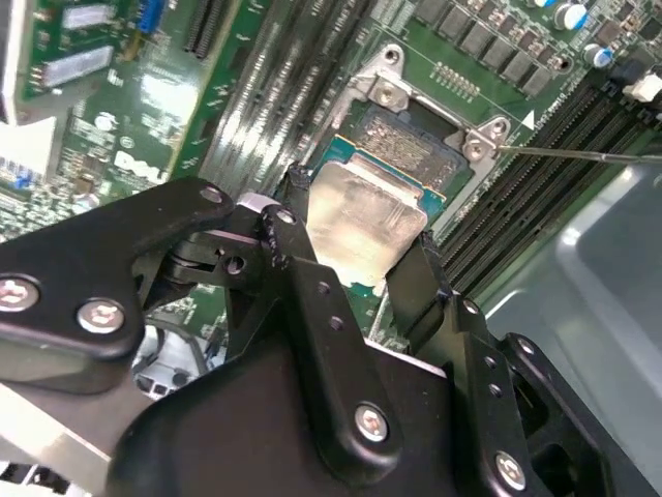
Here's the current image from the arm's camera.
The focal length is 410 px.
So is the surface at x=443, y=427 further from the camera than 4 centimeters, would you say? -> Yep
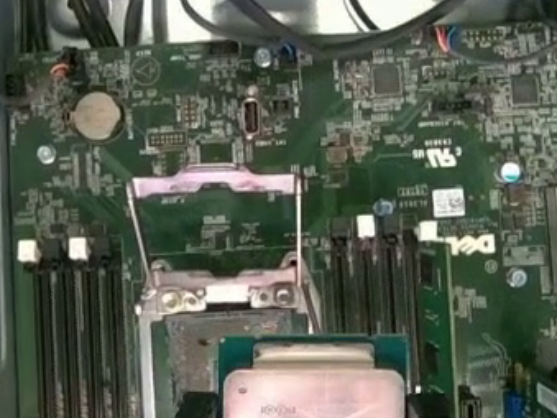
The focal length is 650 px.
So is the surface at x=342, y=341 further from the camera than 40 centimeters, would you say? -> Nope
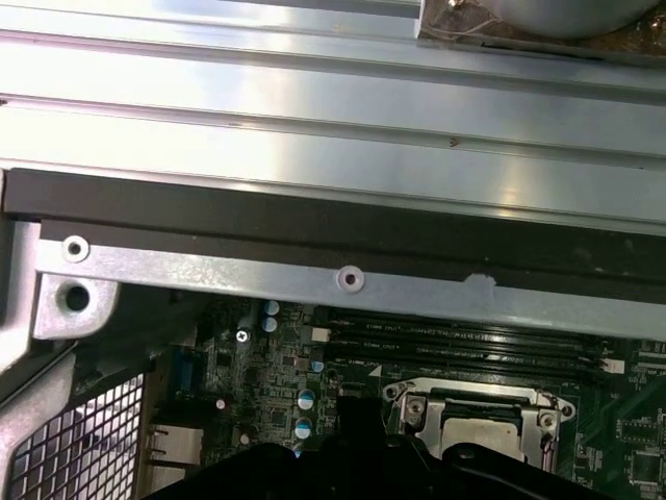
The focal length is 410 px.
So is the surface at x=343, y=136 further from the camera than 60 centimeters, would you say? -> Nope
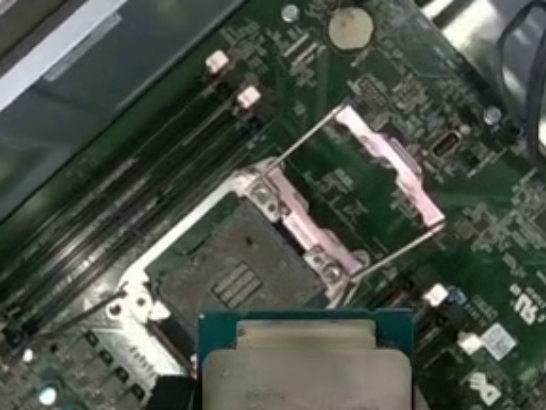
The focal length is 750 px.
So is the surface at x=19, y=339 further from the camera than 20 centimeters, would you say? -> Yep
